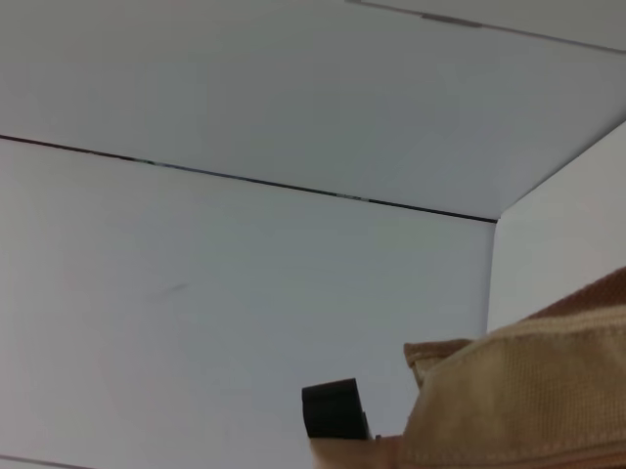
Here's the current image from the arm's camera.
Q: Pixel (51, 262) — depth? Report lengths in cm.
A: 77.5 centimetres.
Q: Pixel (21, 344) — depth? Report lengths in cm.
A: 74.8 centimetres.
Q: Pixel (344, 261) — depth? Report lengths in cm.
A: 80.4 centimetres.
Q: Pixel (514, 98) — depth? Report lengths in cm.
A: 53.7 centimetres.
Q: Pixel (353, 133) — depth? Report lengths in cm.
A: 64.2 centimetres.
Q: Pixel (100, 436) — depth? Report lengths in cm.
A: 73.1 centimetres.
